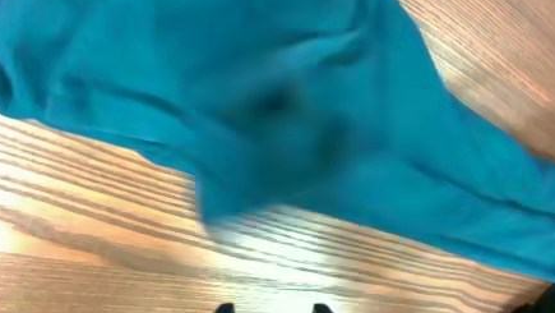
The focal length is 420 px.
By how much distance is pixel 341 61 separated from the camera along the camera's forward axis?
0.32 metres

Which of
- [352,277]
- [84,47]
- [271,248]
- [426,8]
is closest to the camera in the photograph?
[84,47]

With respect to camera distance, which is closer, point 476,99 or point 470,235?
point 476,99

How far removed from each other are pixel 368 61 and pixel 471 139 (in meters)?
0.14

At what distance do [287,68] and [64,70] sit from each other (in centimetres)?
14.4

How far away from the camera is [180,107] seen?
0.28m

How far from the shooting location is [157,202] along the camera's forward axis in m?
0.31

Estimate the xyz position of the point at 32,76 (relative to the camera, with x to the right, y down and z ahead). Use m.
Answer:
(-0.142, -0.047, 0.242)

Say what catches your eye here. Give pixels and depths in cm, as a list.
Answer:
- blue cloth [250, 99]: 29.9 cm

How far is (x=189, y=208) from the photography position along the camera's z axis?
321mm

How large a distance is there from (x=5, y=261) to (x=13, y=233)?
0.02 meters

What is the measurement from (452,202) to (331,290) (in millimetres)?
150

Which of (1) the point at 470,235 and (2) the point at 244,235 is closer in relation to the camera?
(2) the point at 244,235

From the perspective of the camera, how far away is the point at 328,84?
1.045 ft

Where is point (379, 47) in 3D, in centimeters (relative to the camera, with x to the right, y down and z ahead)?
(7.8, -8.3, 32.0)

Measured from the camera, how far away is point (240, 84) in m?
0.29

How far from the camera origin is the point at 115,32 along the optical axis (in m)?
0.25

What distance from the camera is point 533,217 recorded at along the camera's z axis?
1.507 feet
